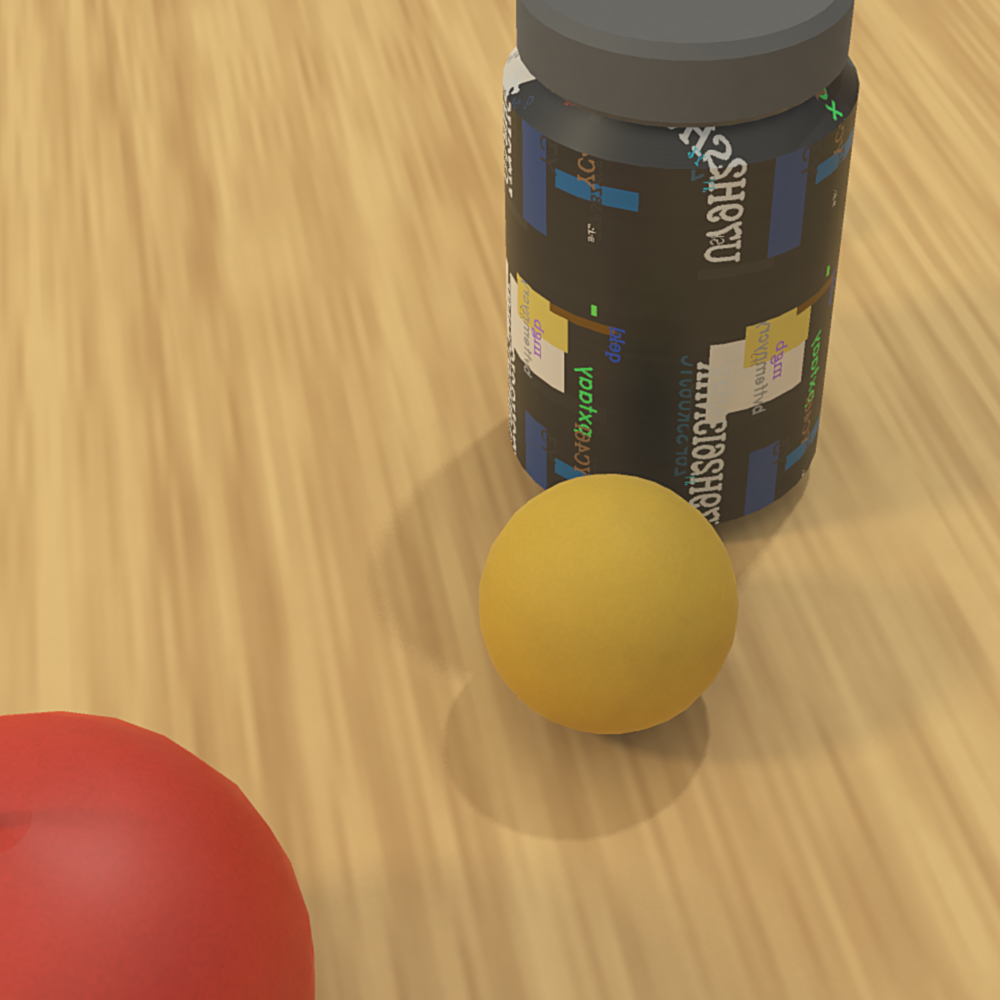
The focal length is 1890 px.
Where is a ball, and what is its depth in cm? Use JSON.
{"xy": [608, 604], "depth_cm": 29.7}
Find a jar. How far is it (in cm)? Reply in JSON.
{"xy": [675, 239], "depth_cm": 31.4}
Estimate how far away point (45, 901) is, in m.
0.220
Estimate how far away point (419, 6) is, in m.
0.533
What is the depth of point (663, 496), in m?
0.310
